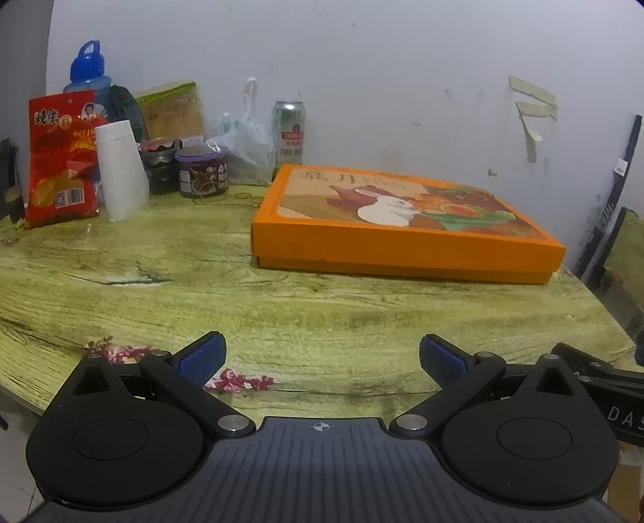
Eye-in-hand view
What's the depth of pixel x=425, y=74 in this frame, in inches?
20.9
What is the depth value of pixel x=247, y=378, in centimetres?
20.8
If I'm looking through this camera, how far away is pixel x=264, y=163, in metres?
0.545
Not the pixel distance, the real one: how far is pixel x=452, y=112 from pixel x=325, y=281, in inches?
20.7
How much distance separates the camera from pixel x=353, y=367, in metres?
0.226
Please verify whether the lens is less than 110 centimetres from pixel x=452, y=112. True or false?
true
